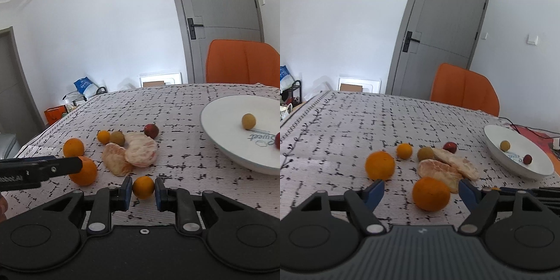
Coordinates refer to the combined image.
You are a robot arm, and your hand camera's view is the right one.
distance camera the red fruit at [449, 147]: 27.8 cm
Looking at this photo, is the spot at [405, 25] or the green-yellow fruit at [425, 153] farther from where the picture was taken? the spot at [405, 25]
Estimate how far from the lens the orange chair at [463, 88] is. 86.4 cm
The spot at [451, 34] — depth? 146.5 cm
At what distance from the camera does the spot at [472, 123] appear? 46.9 cm
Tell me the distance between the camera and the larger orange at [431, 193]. 16.1 cm
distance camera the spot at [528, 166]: 31.7 cm
